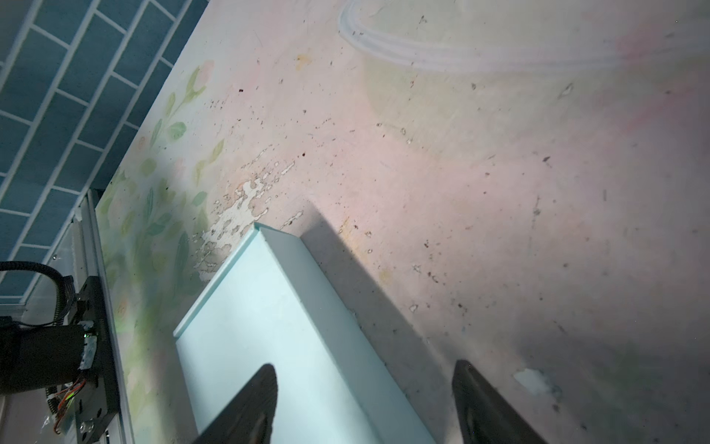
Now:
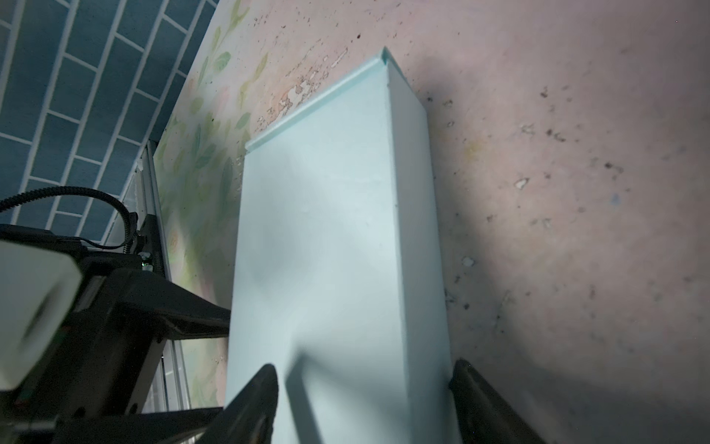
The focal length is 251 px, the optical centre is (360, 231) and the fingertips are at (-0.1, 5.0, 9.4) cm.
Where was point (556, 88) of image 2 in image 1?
[433, 242]
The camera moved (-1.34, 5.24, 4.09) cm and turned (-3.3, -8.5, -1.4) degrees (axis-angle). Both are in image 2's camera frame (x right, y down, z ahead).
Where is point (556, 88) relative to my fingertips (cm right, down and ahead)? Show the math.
Match in image 1: (433, 242)
Lens distortion: small
Corrected for the turn = (433, 242) rotated by (3.3, 8.5, 1.4) degrees = (475, 230)
Parallax in y = 230 - 88 = 142 px
Pixels from centre = 230 - 231 = -1 px
Depth = (focal length * move down - pixels from centre * move ahead) / parallax = (251 * 5.24 - (-1) * 4.09) / 142 = (1315.24 - (-4.09)) / 142 = 1319.33 / 142 = 9.3 cm
Right of the camera ~ 7.3 cm
Down from the camera ~ -5.0 cm
Offset = (right, down, depth) - fingertips = (7.3, -5.0, 9.3) - (-0.1, 5.0, 9.4) = (7.4, -10.0, -0.1) cm
Would closing now pinch that exact spot? no
